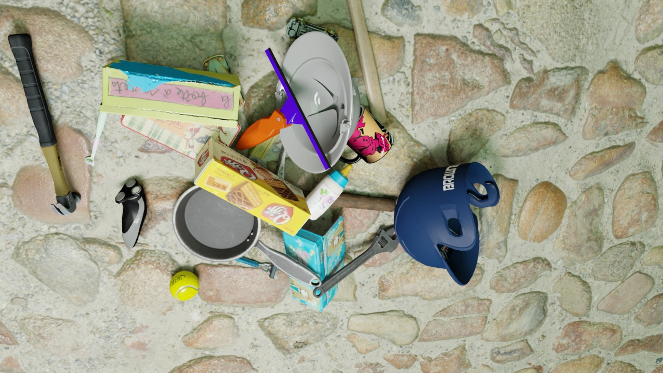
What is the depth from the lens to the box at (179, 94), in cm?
82.3
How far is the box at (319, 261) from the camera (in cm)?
112.6
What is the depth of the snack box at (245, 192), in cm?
94.1
